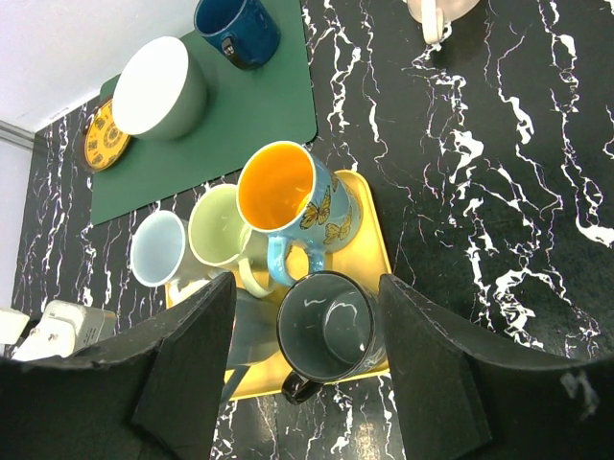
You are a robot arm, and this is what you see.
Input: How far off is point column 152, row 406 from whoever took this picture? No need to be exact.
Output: About 72 millimeters.
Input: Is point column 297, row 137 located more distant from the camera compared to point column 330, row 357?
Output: Yes.
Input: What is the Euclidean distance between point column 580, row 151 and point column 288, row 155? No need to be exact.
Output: About 262 millimeters.
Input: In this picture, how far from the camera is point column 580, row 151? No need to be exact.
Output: About 331 millimeters.
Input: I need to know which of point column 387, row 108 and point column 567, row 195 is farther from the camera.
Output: Point column 387, row 108.
